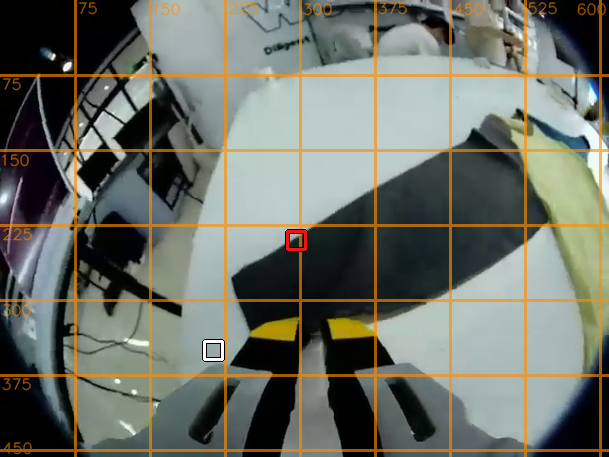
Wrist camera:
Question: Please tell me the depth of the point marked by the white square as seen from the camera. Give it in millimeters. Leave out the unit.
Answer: 136

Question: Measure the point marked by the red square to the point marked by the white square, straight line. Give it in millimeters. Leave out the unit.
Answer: 125

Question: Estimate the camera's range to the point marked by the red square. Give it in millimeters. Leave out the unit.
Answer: 183

